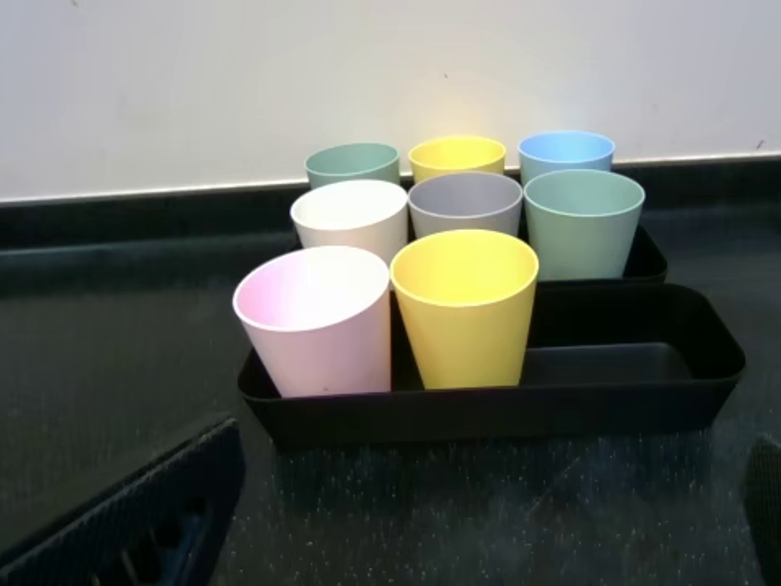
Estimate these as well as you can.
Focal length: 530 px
Question: What would you say the width of the pink cup at pixel (311,298) is, in centimetres? Round it.
Answer: 7 cm.

Question: Judging by the image, how wide do you think the yellow cup at pixel (464,271) is, in centimetres? Round it.
Answer: 7 cm.

Question: How far from the camera would you say the yellow cup at pixel (464,271) is, in centimetres? Round it.
Answer: 31 cm.

